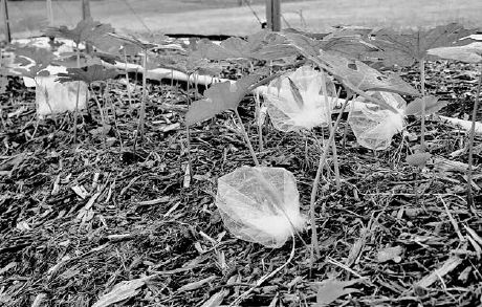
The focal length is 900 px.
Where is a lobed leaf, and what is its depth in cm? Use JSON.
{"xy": [415, 43], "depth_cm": 143.0}
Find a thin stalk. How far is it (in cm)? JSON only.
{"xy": [318, 182], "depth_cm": 148.4}
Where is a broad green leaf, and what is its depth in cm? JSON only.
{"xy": [245, 48], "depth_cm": 159.3}
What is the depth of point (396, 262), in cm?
134.8
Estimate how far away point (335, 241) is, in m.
1.435
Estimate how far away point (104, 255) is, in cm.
161.8
